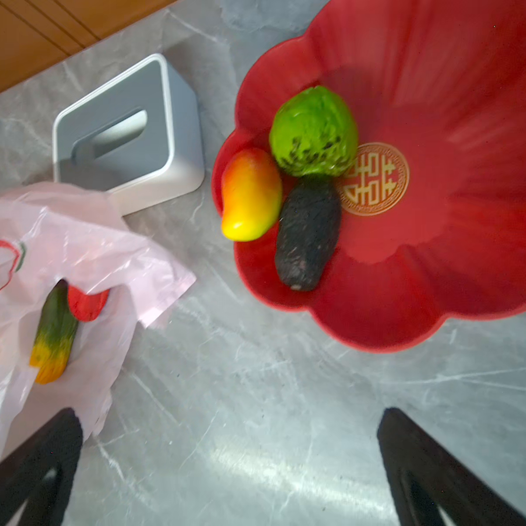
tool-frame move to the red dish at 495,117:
0.185 m right, 0.075 m up, 0.159 m forward
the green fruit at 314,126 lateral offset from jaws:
0.062 m right
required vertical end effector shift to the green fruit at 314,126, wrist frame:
0.069 m up
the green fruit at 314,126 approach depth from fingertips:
0.170 m
